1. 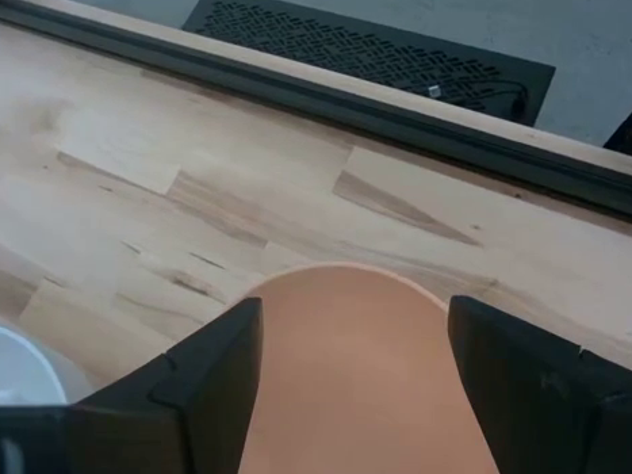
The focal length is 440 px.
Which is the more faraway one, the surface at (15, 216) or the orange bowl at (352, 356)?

The surface at (15, 216)

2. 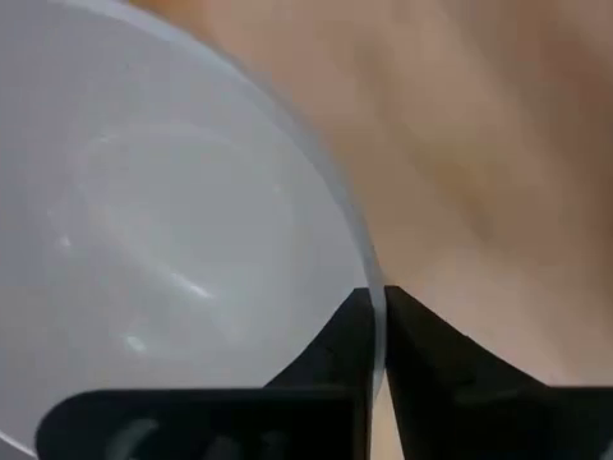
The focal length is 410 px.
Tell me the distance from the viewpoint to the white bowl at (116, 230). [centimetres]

Approximately 14.9cm

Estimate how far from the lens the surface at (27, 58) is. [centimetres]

Approximately 11.9cm

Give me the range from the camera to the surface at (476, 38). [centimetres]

Approximately 17.3cm

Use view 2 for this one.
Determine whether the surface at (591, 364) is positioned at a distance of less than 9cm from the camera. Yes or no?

No

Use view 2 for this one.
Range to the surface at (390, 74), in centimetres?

Approximately 18.9cm

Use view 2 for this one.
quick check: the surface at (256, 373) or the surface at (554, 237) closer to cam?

The surface at (256, 373)

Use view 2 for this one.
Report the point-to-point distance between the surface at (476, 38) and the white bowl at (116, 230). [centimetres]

Approximately 16.4cm

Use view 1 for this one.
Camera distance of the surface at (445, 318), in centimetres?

Approximately 19.7cm

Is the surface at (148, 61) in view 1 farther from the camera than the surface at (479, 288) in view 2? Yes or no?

Yes

